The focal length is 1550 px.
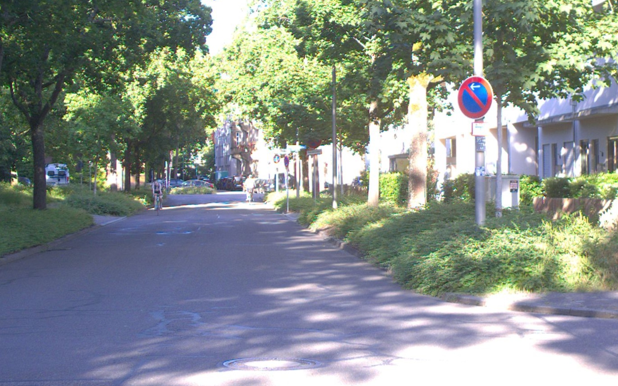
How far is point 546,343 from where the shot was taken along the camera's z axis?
1315 centimetres

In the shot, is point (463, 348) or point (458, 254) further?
point (458, 254)

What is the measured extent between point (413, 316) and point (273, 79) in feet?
182

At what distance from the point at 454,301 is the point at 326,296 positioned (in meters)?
1.60

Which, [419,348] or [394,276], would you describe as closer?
[419,348]

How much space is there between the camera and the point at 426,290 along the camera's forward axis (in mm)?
20003

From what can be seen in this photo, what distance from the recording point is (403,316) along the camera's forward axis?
15.8 m

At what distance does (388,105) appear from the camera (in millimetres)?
46638

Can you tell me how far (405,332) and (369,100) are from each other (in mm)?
36445

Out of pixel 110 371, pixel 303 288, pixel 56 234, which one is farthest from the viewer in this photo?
pixel 56 234

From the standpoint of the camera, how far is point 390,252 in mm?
27298

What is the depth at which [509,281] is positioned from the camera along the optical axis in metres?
19.5

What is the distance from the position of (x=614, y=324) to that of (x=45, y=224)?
23099 millimetres

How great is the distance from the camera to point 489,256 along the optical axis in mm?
19976

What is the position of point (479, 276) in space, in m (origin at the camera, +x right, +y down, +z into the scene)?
(2.15, 1.05, 19.58)

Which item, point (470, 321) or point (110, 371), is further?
point (470, 321)

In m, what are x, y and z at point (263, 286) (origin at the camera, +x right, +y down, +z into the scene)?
(-0.60, 1.21, 20.30)

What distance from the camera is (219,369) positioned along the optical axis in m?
11.6

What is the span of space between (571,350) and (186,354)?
3135 millimetres

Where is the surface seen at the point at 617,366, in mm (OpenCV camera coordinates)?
(2321, 1299, 11679)

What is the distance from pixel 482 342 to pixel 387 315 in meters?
2.81

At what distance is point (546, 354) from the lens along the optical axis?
485 inches

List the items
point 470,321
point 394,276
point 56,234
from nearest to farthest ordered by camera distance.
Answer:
point 470,321
point 394,276
point 56,234
